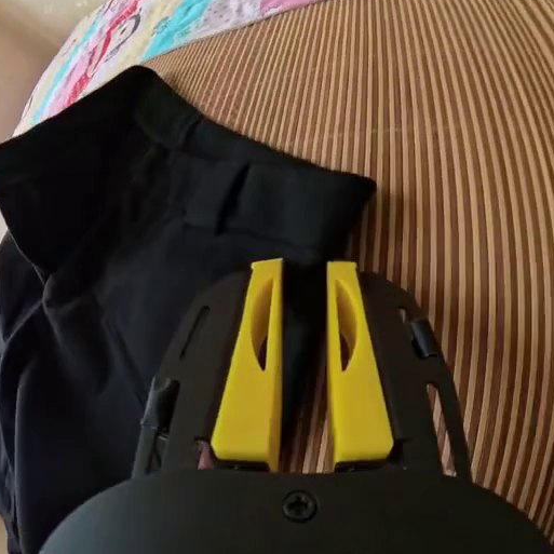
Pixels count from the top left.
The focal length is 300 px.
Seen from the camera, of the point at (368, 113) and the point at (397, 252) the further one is the point at (368, 113).
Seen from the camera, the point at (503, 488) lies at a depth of 11.1 cm.
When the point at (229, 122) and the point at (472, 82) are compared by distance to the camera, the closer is the point at (472, 82).
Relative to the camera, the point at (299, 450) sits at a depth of 17.0 cm.
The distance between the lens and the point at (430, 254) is 16.2 cm.
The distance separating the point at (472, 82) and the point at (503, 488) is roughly 27.8 cm.
